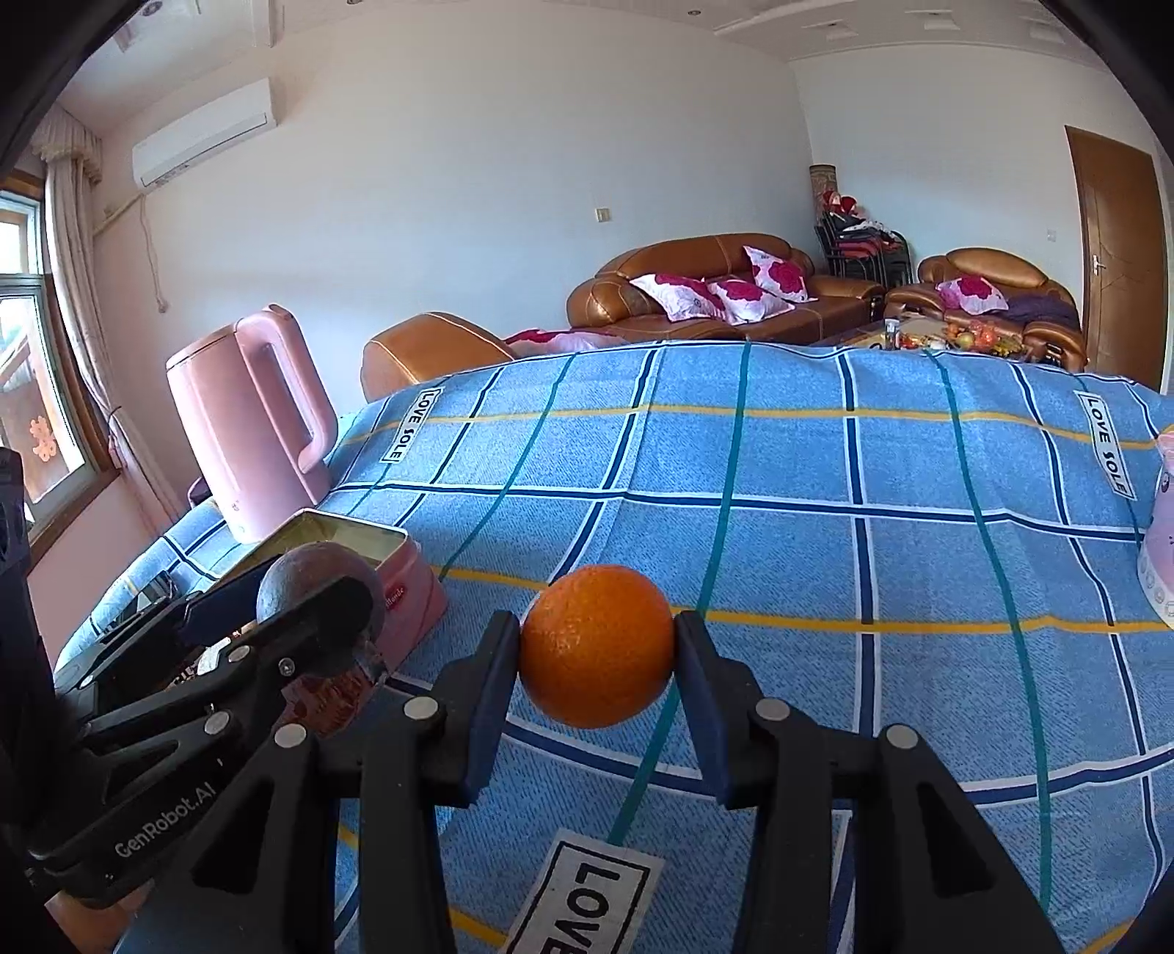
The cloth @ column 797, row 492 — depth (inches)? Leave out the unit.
9.4
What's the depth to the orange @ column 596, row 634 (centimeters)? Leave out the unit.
10.2
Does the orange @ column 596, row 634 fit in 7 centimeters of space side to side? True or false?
true
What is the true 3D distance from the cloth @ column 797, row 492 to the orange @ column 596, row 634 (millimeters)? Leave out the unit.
183
